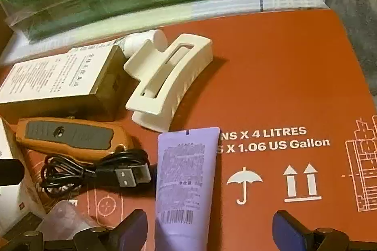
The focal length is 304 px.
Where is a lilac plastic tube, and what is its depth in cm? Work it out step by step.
Location: (186, 187)
Endpoints: (154, 203), (210, 209)
Size in pixels = √((210 - 154)² + (209 - 203)²) = 56 px
True size ≈ 3.3 cm
Distance = focal length × true size / size in pixels = 304 × 3.3 / 56 = 17.9 cm
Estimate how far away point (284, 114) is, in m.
0.218
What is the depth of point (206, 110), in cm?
23.3
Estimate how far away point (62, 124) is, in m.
0.232
